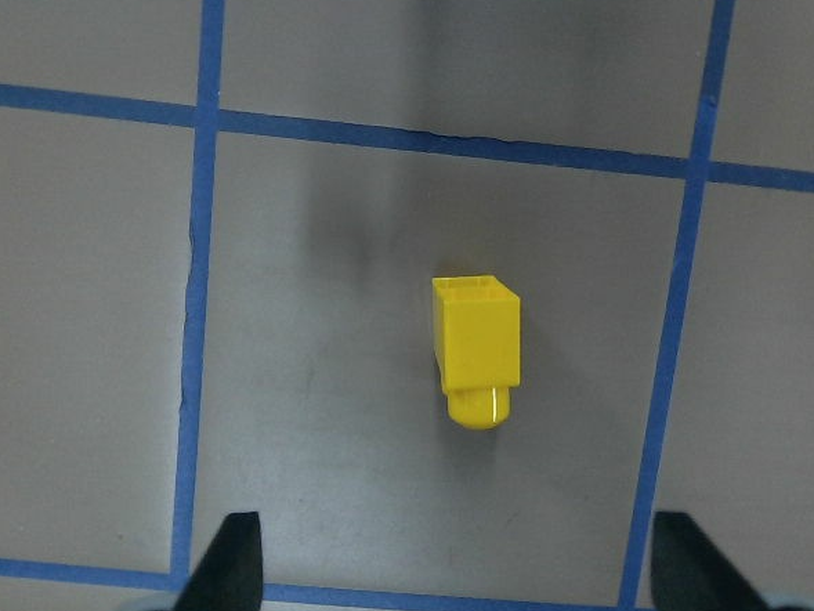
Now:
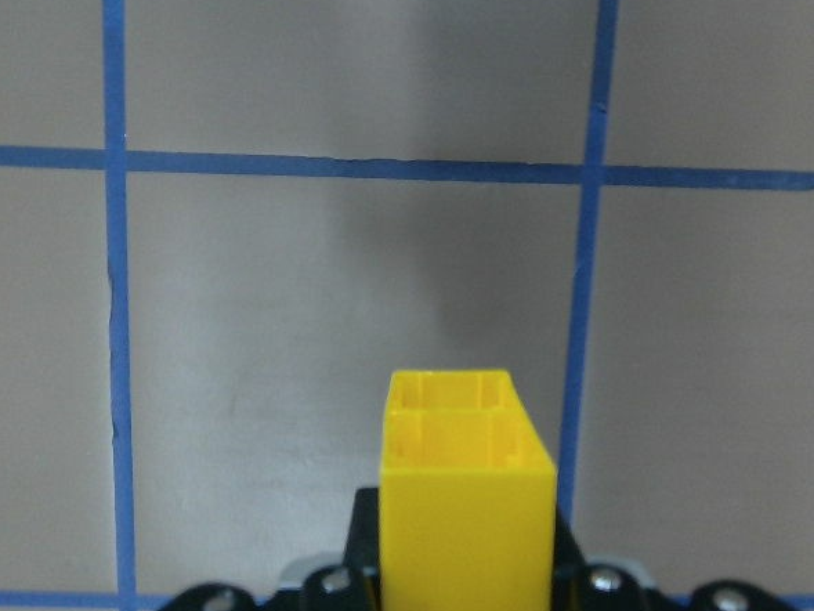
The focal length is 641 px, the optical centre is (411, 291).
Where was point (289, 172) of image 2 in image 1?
[388, 143]
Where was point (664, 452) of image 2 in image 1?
[742, 458]
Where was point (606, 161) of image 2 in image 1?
[712, 157]
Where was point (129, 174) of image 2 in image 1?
[219, 134]
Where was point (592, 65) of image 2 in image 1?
[707, 56]
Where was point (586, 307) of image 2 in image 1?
[679, 304]
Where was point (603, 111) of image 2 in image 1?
[714, 104]
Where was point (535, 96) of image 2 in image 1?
[647, 83]
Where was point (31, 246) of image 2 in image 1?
[111, 201]
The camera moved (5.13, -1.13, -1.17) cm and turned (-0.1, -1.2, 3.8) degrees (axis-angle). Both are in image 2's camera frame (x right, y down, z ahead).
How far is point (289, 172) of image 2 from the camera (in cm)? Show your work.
In image 1: (388, 143)
Lens distortion: small
Without the rotation = (388, 143) rotated by (0.1, 1.2, -3.8) degrees = (392, 143)
Parallax in x = 392 - 289 = 103 px
Pixels from centre = 392 - 411 = -19 px
Depth = (focal length × move right - pixels from centre × move ahead) / parallax = (641 × 5.13 - (-19) × (-1.17)) / 103 = (3288.33 - 22.23) / 103 = 3266.1 / 103 = 31.7 cm
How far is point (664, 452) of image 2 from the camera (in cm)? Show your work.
In image 1: (742, 458)
Lens distortion: small
Without the rotation = (742, 458) rotated by (0.1, 1.2, -3.8) degrees = (770, 436)
Parallax in x = 770 - 664 = 106 px
Pixels from centre = 770 - 411 = 359 px
Depth = (focal length × move right - pixels from centre × move ahead) / parallax = (641 × 5.13 - 359 × (-1.17)) / 106 = (3288.33 - (-420.03)) / 106 = 3708.36 / 106 = 35.0 cm
